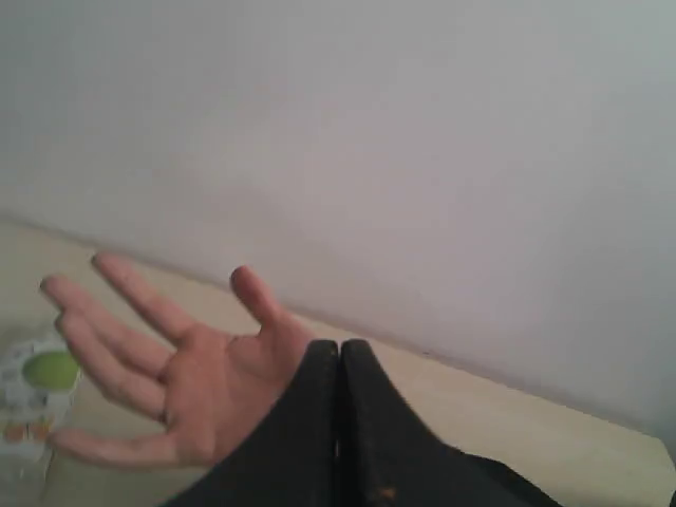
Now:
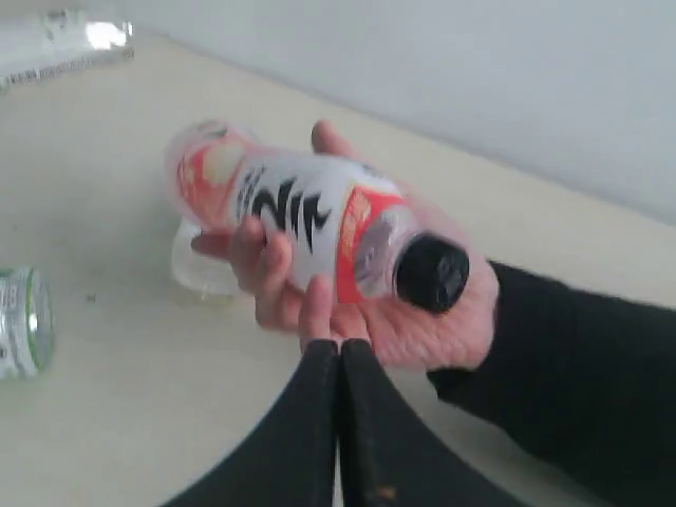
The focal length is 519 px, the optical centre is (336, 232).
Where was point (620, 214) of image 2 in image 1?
[439, 374]
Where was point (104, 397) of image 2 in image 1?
out of view
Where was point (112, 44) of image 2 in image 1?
out of view
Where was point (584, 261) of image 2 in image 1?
hidden
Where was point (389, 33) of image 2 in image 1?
[220, 206]
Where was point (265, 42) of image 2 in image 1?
[94, 207]
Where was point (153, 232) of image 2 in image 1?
out of view
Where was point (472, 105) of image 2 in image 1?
[303, 271]
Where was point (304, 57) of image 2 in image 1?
[136, 222]
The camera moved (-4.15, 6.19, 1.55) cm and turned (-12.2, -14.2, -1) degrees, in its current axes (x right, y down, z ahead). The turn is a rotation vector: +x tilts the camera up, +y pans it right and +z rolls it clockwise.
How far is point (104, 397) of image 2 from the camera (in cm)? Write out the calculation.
In image 1: out of view, so can't triangulate
Depth ≈ 35.9 cm
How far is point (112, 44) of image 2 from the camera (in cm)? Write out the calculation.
In image 1: out of view, so can't triangulate
Depth ≈ 61.8 cm
